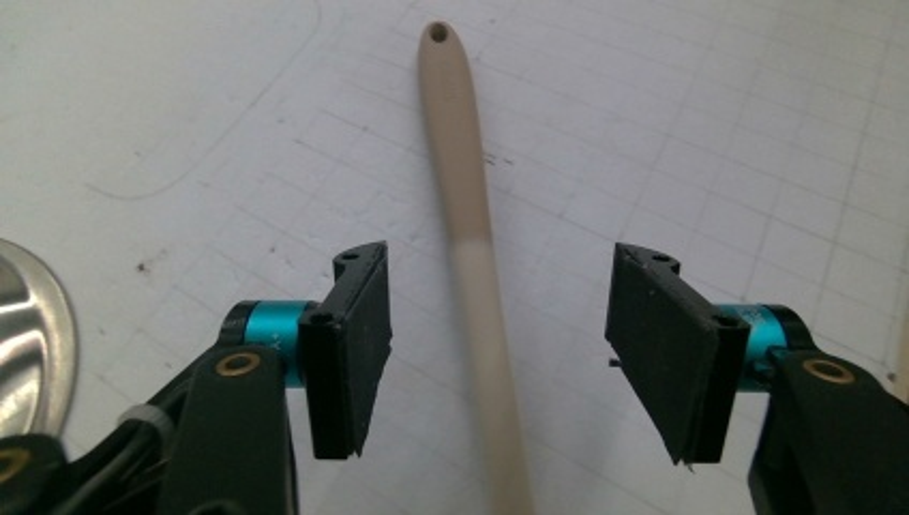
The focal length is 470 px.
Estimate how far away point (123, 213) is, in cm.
19.6
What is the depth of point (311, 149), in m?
0.205
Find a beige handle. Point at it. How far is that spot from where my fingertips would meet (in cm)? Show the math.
Where the fingertips would meet: at (494, 288), depth ≈ 11.4 cm
Beige handle: at (472, 245), depth ≈ 18.1 cm
Ahead = object depth - fingertip depth = 18.1 - 11.4 = 6.7 cm
Right of the fingertips ≈ -0.3 cm
Down from the fingertips ≈ -1.2 cm
Distance = sqrt(ahead^2 + right^2 + down^2) = sqrt(6.7^2 + (-0.3)^2 + (-1.2)^2) = 6.8 cm
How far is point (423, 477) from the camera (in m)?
0.149
